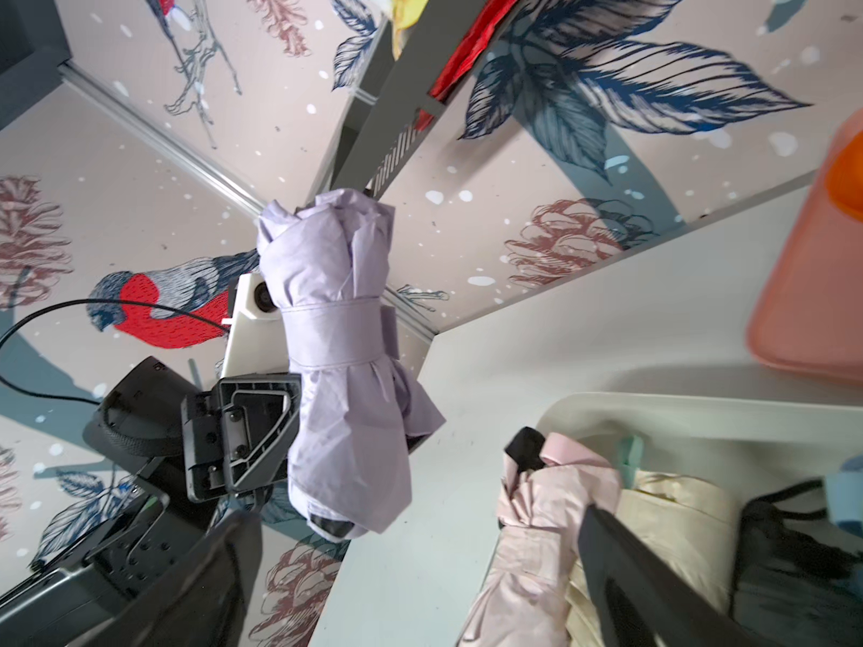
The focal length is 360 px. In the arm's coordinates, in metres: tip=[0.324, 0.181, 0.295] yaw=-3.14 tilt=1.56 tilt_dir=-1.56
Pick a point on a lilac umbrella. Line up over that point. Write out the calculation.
Lilac umbrella: at (368, 407)
Spot straight below the gripper: below the picture
Gap right in the picture ≈ -0.037 m
Gap up in the picture ≈ 0.079 m
Picture right, in the arm's axes = (cos(yaw), sin(yaw)) = (cos(-3.14), sin(-3.14)) = (-1.000, -0.002)
Picture up, in the arm's axes = (-sin(yaw), cos(yaw)) = (0.002, -1.000)
Move = gap right · picture right + gap up · picture up = -0.037 · (-1.000, -0.002) + 0.079 · (0.002, -1.000) = (0.037, -0.079) m
New position = tip + move = (0.324, 0.181) + (0.037, -0.079) = (0.361, 0.102) m
Distance to move = √(0.037² + (-0.079)²) = 0.087 m
Lined up before the move (within 0.02 m)? 0.087 ≥ 0.02, so no
